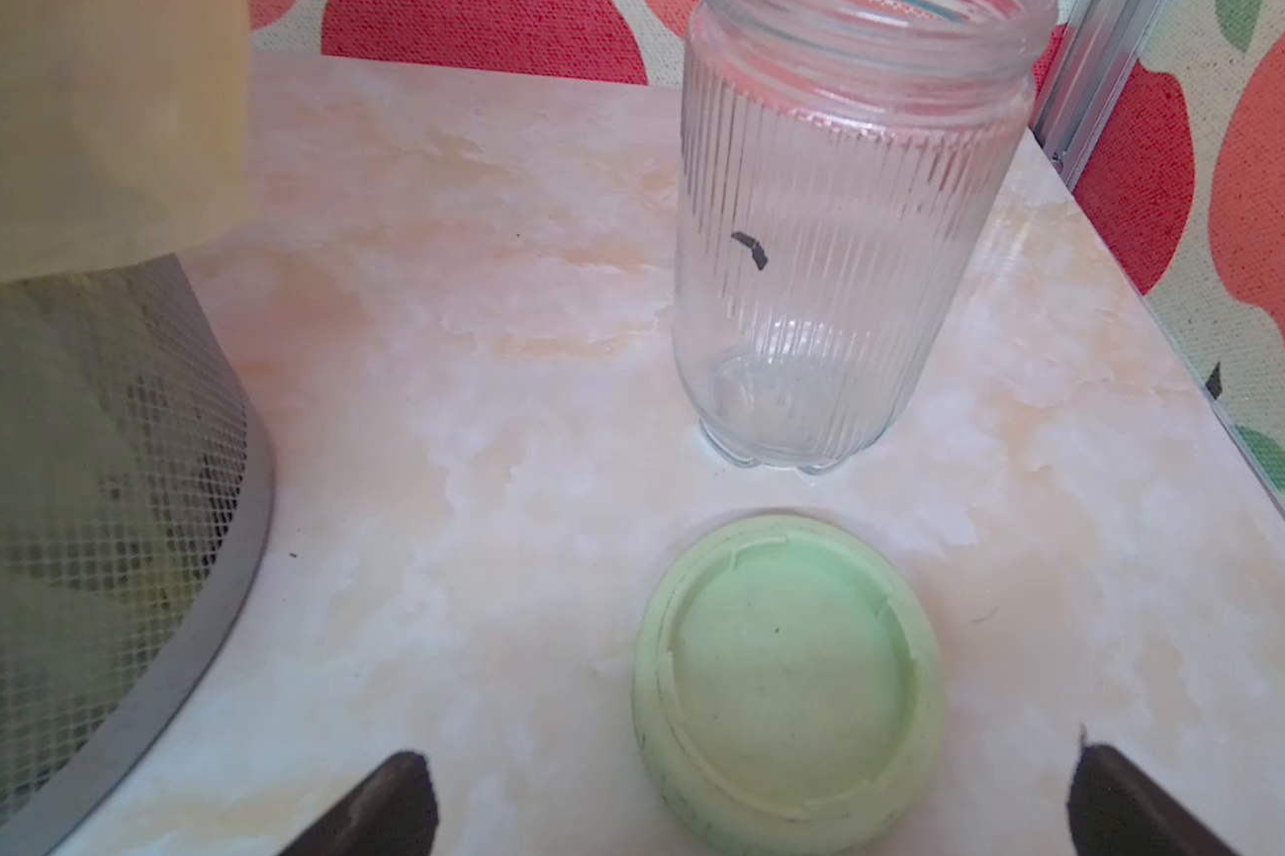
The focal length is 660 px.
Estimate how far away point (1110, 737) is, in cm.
18.3
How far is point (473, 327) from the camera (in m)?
0.247
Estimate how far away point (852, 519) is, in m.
0.217
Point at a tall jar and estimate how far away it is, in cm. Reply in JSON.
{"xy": [814, 153], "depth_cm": 13.7}
